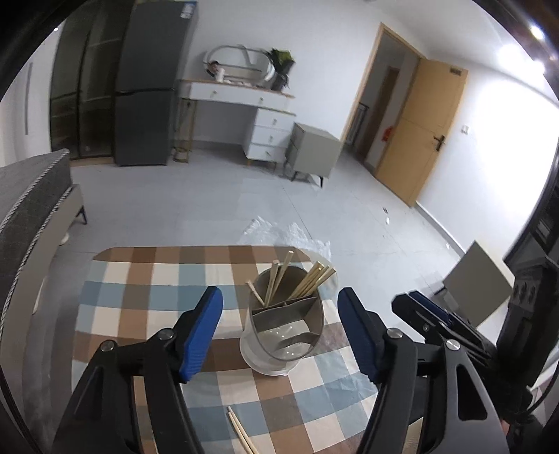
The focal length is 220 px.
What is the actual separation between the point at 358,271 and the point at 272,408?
100.8cm

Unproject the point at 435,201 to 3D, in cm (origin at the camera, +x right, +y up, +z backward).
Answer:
(195.5, 45.7, -213.4)

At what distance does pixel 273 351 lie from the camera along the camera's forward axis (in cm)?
26.7

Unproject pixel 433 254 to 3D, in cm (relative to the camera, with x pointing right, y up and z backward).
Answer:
(143.4, -14.8, -162.8)

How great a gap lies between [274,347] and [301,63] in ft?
7.638

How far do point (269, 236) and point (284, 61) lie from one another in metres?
1.632

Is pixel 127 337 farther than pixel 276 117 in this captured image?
No

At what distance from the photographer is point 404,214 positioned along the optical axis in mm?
2142

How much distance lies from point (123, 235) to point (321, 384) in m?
1.085

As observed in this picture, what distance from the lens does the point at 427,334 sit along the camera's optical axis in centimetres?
12.3

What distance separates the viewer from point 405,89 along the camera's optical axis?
7.147 feet

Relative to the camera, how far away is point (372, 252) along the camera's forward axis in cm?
136.2

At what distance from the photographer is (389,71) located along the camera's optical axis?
9.196 ft

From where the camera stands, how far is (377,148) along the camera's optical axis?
9.744 ft

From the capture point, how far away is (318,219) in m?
1.495

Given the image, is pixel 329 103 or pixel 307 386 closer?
pixel 307 386

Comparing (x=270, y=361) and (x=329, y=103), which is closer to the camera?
(x=270, y=361)

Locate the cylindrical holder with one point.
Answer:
(283, 335)
